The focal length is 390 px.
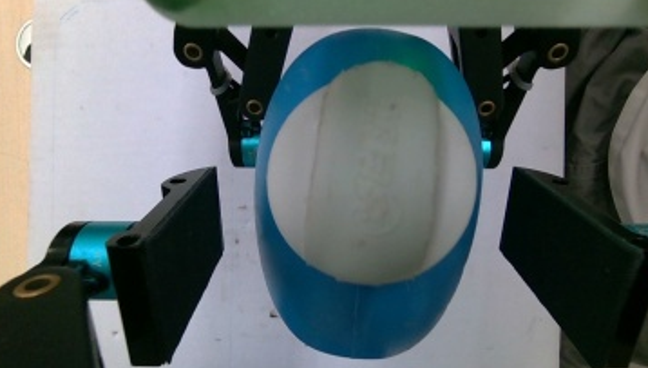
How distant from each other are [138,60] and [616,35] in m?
0.478

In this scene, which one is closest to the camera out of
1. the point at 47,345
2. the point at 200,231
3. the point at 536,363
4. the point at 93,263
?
the point at 47,345

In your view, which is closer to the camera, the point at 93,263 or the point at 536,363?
the point at 93,263

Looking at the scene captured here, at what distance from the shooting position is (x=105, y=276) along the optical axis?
92 mm

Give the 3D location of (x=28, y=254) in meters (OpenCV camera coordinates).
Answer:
(-0.287, 0.068, 0.381)

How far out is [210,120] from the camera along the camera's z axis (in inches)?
14.57

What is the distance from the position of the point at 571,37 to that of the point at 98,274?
0.116 m

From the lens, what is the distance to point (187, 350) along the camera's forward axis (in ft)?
1.209

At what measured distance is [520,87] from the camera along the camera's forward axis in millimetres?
93

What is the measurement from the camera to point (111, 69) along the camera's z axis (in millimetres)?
378

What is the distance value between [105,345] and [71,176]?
165 millimetres

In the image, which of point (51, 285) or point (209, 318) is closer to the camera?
point (51, 285)

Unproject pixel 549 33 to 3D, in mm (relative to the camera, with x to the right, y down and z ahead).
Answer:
(47, -31, 81)

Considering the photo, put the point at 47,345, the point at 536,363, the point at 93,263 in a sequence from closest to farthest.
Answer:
the point at 47,345 → the point at 93,263 → the point at 536,363

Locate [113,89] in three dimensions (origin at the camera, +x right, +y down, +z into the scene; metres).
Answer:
(-0.203, -0.090, 0.378)

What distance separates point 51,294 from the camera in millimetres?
76

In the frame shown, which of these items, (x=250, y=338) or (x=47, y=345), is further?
(x=250, y=338)

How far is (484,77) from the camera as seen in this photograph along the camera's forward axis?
88 millimetres

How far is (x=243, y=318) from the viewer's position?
0.365 metres

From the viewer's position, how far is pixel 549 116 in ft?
1.140

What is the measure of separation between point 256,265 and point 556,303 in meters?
0.292

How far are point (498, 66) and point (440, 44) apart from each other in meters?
0.293

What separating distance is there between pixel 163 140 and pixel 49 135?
0.115 m
